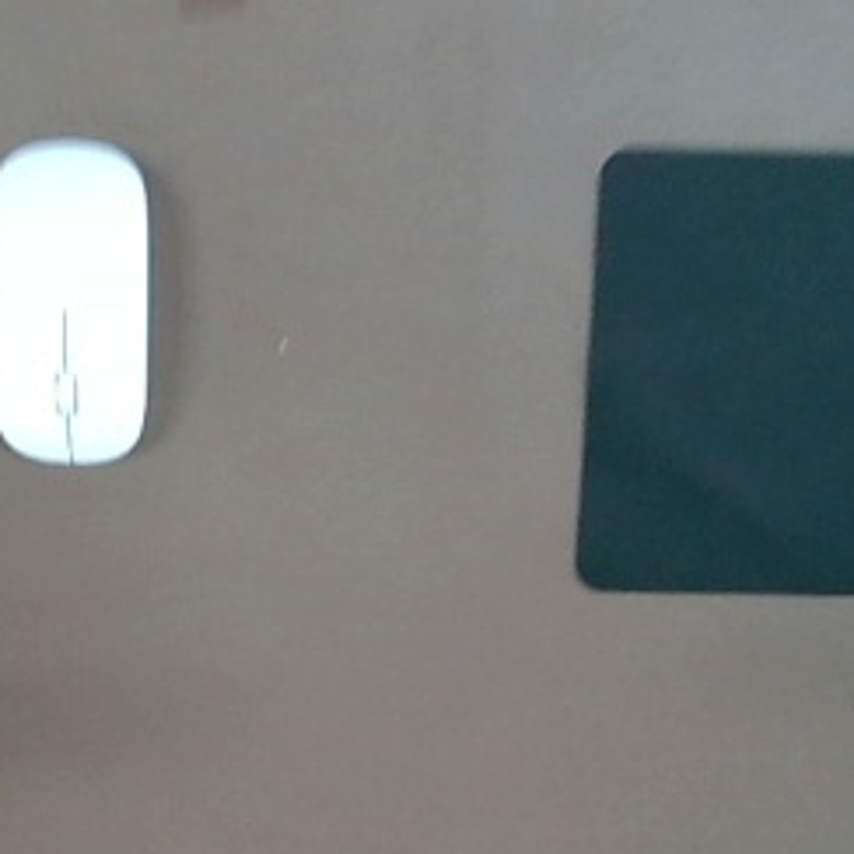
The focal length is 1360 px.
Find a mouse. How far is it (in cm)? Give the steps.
Position in the image: (71, 306)
Edge pixels: (68, 141), (68, 463)
Size in the image = 463 − 141 = 322 px
Physical size ≈ 11.4 cm
Distance from the camera = focal length × physical size / size in the image = 1360 × 11.4 / 322 = 48.1 cm
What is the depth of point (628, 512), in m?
0.506
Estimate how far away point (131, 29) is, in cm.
46.9
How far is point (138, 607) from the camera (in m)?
0.518
